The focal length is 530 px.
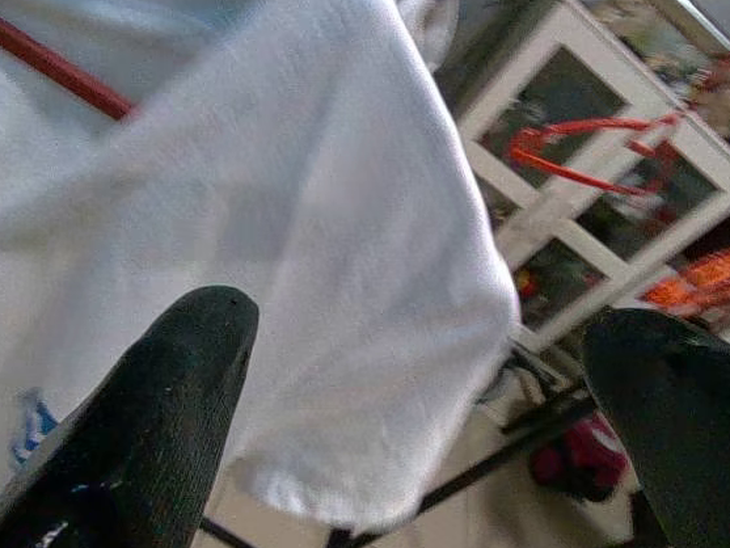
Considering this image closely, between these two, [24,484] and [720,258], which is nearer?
[24,484]

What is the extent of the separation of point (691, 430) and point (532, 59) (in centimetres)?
113.9

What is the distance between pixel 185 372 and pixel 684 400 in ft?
0.229

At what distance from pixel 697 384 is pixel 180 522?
7.2 centimetres

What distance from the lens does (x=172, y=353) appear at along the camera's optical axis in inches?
2.90

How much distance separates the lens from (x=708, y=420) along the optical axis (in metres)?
0.069

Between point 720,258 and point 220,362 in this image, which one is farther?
point 720,258

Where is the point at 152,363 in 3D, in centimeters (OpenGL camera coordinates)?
(-2.8, -1.2, -7.0)

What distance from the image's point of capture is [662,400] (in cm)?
7.8

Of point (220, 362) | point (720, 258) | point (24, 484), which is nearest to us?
point (24, 484)

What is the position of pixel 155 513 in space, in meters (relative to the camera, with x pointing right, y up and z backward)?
(-0.024, -0.028, -0.062)

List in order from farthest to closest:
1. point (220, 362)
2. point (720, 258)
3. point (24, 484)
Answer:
point (720, 258) > point (220, 362) > point (24, 484)

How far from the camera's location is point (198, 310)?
0.090 meters

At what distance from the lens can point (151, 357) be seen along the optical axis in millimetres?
72

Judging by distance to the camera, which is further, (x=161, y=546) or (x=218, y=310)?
(x=218, y=310)

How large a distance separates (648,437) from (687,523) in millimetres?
13

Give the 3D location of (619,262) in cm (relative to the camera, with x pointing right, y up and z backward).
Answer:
(62.8, 2.7, -128.6)

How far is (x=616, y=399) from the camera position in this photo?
90 millimetres

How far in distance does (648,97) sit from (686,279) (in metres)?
0.810

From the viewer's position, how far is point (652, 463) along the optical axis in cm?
8.2

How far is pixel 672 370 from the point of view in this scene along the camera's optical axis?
76 mm

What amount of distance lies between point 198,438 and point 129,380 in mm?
14

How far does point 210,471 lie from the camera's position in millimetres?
83
